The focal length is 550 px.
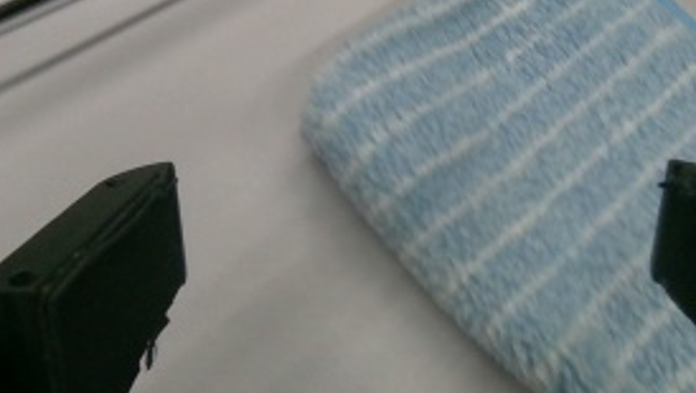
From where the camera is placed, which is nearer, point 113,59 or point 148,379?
point 148,379

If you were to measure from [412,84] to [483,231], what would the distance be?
4.7 centimetres

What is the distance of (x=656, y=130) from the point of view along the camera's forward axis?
0.554 feet

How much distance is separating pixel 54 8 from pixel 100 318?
156 millimetres

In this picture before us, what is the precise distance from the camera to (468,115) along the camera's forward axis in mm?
160

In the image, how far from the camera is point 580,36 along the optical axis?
7.04 inches

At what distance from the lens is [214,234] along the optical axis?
16.1cm

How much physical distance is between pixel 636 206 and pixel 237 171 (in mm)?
118

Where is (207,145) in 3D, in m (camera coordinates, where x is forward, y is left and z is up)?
(0.172, 0.044, 0.016)

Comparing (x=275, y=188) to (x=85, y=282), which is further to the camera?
(x=275, y=188)

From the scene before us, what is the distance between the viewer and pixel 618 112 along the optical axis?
169 millimetres

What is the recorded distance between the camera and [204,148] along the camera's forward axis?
17.1 cm

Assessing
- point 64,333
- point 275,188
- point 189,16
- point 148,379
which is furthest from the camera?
point 189,16

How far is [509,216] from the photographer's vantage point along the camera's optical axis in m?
0.15

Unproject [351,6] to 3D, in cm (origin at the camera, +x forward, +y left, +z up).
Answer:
(20.2, -0.1, 7.1)

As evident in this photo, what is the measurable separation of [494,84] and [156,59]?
0.11 metres

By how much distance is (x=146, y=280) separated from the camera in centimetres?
8.3

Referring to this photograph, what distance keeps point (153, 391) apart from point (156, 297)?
68mm

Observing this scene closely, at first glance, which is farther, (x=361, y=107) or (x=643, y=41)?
(x=643, y=41)

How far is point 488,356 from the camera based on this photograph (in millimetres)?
156

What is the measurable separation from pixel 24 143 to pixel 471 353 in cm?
14.4

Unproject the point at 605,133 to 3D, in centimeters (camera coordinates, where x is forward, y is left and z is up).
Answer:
(16.6, -7.9, 2.0)

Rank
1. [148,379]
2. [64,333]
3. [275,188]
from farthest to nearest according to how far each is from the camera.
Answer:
[275,188] → [148,379] → [64,333]
